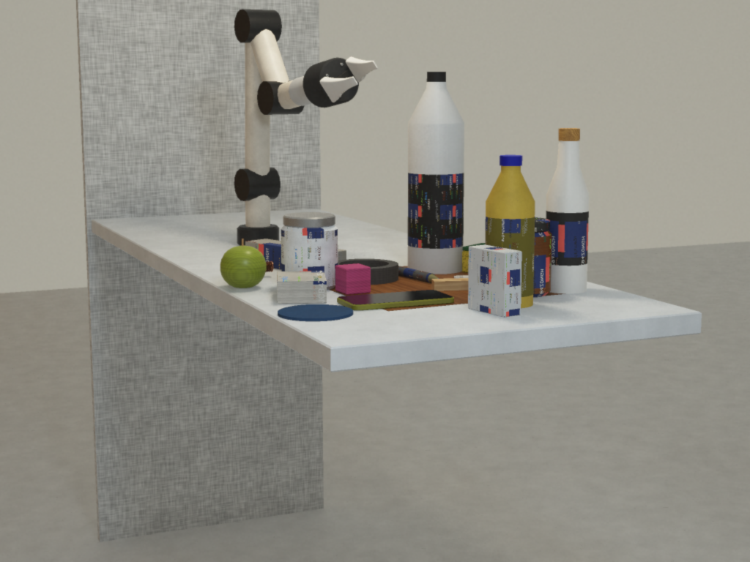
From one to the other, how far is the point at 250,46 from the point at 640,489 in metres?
1.611

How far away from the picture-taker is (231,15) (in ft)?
8.964

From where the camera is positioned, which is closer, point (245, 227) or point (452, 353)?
point (452, 353)

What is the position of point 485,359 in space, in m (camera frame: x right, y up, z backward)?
(0.409, -0.290, -4.573)

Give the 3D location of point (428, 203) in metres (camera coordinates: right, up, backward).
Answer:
(0.082, 0.120, -1.912)

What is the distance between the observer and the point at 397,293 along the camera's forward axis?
1.714 meters

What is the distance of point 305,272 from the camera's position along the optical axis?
174.6 centimetres

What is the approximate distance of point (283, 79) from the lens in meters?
2.158

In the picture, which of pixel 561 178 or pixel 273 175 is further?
pixel 273 175

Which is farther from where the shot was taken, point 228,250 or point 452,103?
point 452,103

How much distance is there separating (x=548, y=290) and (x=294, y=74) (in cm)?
125.5

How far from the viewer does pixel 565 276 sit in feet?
5.739

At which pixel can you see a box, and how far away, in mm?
(301,287), 1679 mm

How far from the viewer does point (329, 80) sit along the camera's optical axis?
6.420ft

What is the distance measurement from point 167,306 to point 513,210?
1330 millimetres

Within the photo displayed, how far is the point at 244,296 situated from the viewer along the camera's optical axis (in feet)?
5.699

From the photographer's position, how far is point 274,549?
108.18 inches

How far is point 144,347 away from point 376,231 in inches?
25.57
